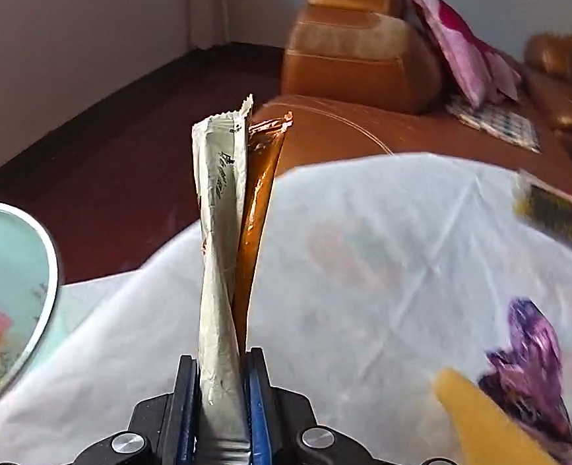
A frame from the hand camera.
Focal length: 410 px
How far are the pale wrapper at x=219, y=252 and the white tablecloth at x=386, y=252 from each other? 0.164 meters
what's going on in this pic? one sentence A black gripper is holding a couple of narrow wrappers upright over a table with a white cover, with a brown leather sofa behind it.
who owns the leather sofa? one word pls Unknown
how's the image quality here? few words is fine Decently lit, a bit soft
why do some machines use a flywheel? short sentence A flywheel stores rotational energy and smooths out changes in speed.
